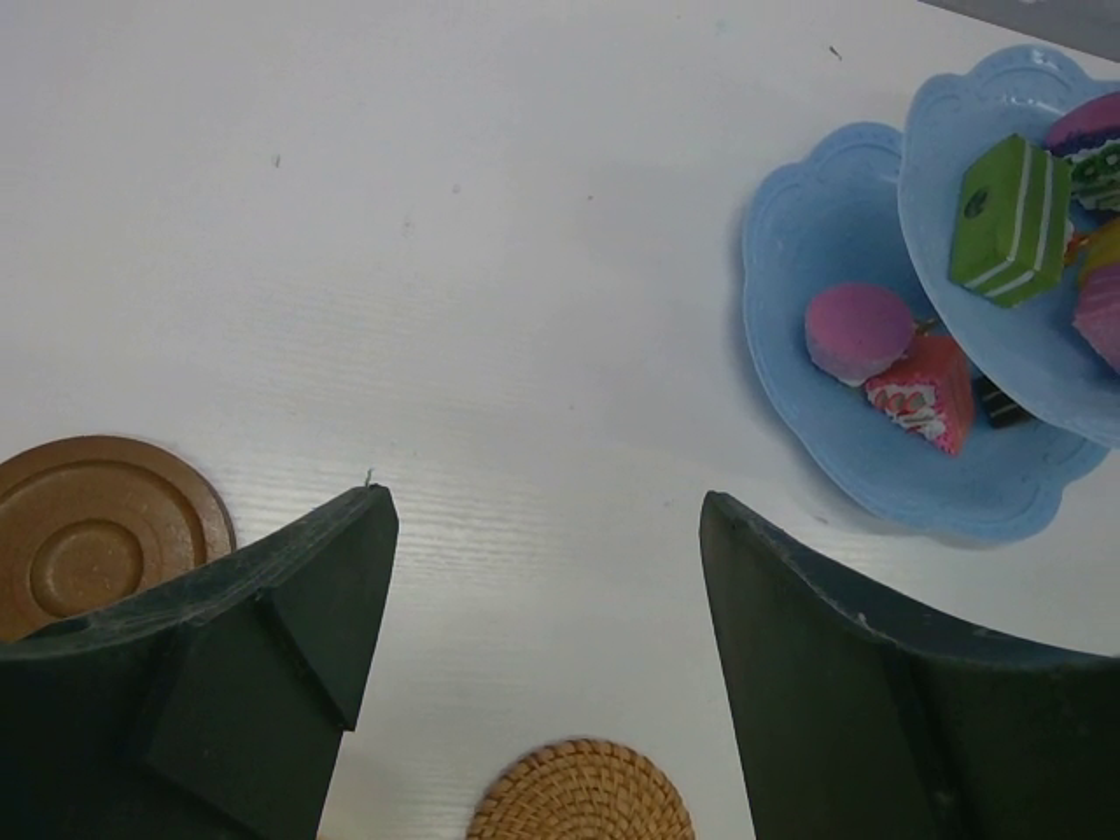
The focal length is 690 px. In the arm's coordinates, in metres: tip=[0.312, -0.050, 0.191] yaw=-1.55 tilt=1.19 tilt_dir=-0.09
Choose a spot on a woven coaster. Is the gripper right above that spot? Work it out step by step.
Woven coaster: at (573, 788)
Spot straight below the gripper: (464, 567)
Offset right in the image ≈ 0.052 m
Offset up in the image ≈ -0.096 m
Image right, in the arm's axes = (cos(yaw), sin(yaw)) = (cos(-1.55), sin(-1.55)) = (0.021, -1.000)
Image up, in the arm's axes = (-sin(yaw), cos(yaw)) = (1.000, 0.021)
Move = offset right · image right + offset up · image up = 0.052 · (0.021, -1.000) + (-0.096) · (1.000, 0.021) = (-0.095, -0.054) m
Target = tip + move = (0.312, -0.050) + (-0.095, -0.054) = (0.217, -0.104) m
Distance to move = √((-0.095)² + (-0.054)²) = 0.109 m
Lined up (within 0.02 m)? 0.109 ≥ 0.02, so no
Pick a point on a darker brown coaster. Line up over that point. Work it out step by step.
Darker brown coaster: at (107, 517)
Spot straight below the gripper: (464, 567)
Offset right in the image ≈ -0.150 m
Offset up in the image ≈ 0.015 m
Image right, in the arm's axes = (cos(yaw), sin(yaw)) = (cos(-1.55), sin(-1.55)) = (0.021, -1.000)
Image up, in the arm's axes = (-sin(yaw), cos(yaw)) = (1.000, 0.021)
Move = offset right · image right + offset up · image up = -0.150 · (0.021, -1.000) + 0.015 · (1.000, 0.021) = (0.012, 0.150) m
Target = tip + move = (0.312, -0.050) + (0.012, 0.150) = (0.324, 0.100) m
Distance to move = √(0.012² + 0.150²) = 0.150 m
Lined up to begin with (within 0.02 m)? 0.150 ≥ 0.02, so no
